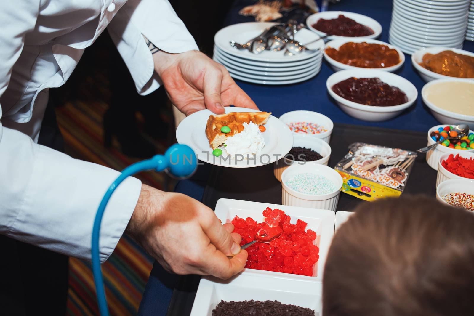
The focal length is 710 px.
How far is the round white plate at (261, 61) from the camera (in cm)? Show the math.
Edges: (213, 57), (321, 61)
Actual size ≈ 18.6 cm
Size in pixels = √((321 - 213)² + (61 - 57)²) = 108 px
Depth = focal length × actual size / size in pixels = 710 × 18.6 / 108 = 122.3 cm
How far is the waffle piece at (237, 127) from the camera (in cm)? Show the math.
Edges: (209, 143), (269, 112)
Actual size ≈ 9.7 cm
Size in pixels = √((269 - 209)² + (143 - 112)²) = 68 px
Depth = focal length × actual size / size in pixels = 710 × 9.7 / 68 = 101.3 cm
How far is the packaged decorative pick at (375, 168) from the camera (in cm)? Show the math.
Edges: (334, 167), (411, 167)
Actual size ≈ 10.8 cm
Size in pixels = 411 - 334 = 77 px
Depth = focal length × actual size / size in pixels = 710 × 10.8 / 77 = 99.6 cm
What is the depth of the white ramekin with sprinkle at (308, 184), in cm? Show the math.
Edges: (281, 183), (342, 183)
Actual size ≈ 8.3 cm
Size in pixels = 342 - 281 = 61 px
Depth = focal length × actual size / size in pixels = 710 × 8.3 / 61 = 96.6 cm
